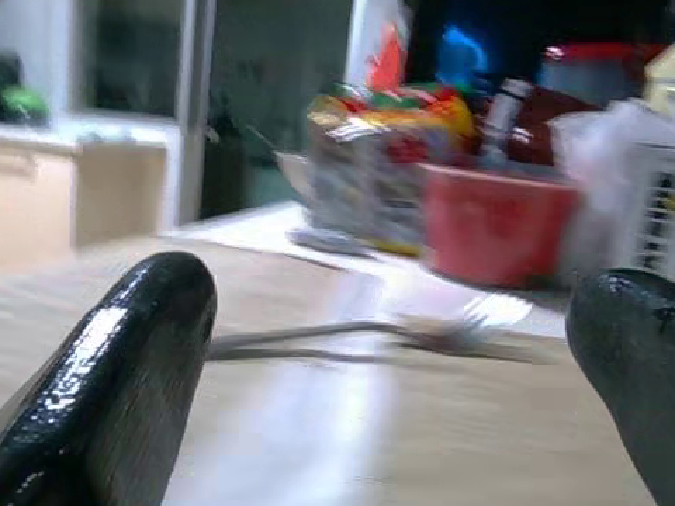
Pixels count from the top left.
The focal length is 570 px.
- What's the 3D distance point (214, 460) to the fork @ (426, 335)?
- Around 15.6 cm.
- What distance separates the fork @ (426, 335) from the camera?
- Around 30.2 cm.
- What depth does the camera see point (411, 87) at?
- Around 61.2 cm.
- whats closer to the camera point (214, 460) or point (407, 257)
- Point (214, 460).
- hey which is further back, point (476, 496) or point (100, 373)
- Point (476, 496).
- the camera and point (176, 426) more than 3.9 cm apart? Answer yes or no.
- Yes.
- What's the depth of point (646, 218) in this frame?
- Around 38.3 cm.
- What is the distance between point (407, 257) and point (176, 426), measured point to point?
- Around 44.7 cm.
